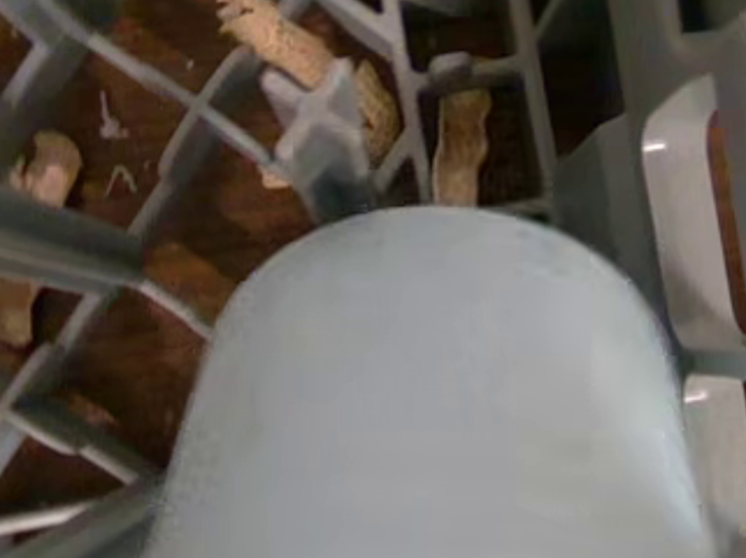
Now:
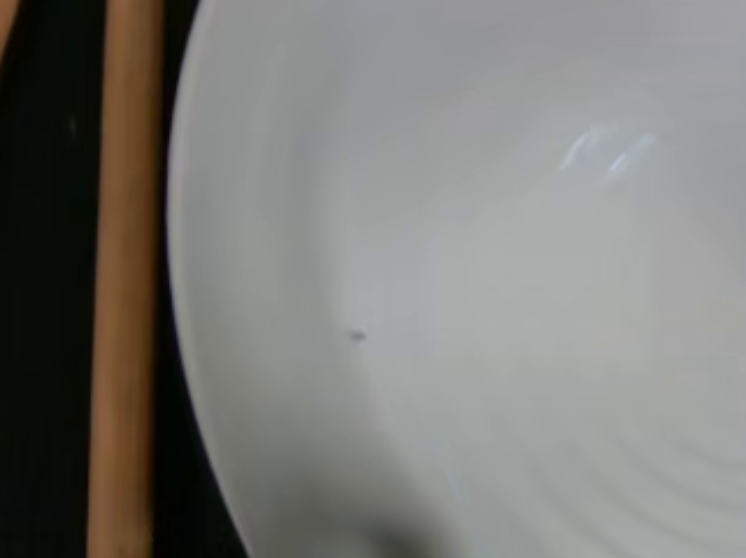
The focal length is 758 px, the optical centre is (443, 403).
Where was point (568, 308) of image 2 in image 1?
out of view
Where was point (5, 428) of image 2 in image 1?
out of view
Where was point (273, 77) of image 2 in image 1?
out of view
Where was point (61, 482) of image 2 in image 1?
out of view
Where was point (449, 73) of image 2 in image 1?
out of view
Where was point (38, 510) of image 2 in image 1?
out of view
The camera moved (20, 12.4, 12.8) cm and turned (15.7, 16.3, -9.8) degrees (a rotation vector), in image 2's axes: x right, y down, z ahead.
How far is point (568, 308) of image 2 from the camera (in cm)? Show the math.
Same point in image 1: out of view, so can't triangulate
Depth ≈ 12.5 cm
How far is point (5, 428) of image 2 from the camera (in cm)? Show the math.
Same point in image 1: out of view, so can't triangulate
Depth ≈ 9.6 cm
